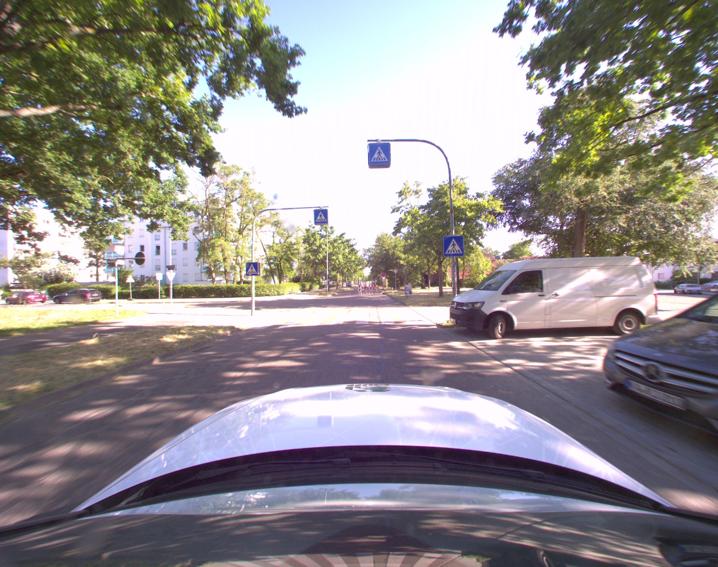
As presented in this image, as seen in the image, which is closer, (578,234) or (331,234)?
(578,234)

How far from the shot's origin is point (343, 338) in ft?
23.9

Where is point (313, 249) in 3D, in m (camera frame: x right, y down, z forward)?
(-8.06, -5.11, 42.60)

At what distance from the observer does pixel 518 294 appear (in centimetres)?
711

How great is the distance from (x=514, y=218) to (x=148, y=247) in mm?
58451

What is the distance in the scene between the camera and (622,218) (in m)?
17.8

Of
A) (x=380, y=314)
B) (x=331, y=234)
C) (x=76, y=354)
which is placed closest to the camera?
(x=76, y=354)

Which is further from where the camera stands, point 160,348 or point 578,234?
point 578,234

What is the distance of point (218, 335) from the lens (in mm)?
8842

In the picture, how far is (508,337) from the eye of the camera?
7067 millimetres

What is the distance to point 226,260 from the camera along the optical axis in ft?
109

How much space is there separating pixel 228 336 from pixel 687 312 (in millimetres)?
10361

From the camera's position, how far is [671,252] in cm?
2022

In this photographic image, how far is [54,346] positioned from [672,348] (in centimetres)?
1129

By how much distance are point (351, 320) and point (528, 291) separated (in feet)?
20.8

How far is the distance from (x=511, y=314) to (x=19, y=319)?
65.5ft

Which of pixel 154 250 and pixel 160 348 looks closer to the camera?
pixel 160 348

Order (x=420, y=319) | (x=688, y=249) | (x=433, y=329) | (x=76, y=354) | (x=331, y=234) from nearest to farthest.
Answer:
(x=76, y=354) → (x=433, y=329) → (x=420, y=319) → (x=688, y=249) → (x=331, y=234)

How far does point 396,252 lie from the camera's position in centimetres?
4335

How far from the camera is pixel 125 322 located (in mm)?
11715

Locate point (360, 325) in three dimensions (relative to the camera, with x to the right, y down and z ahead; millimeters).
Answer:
(-127, 1515, 9420)

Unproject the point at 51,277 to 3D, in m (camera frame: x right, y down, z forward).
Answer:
(-48.67, -0.70, 41.78)

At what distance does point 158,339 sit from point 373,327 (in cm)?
618
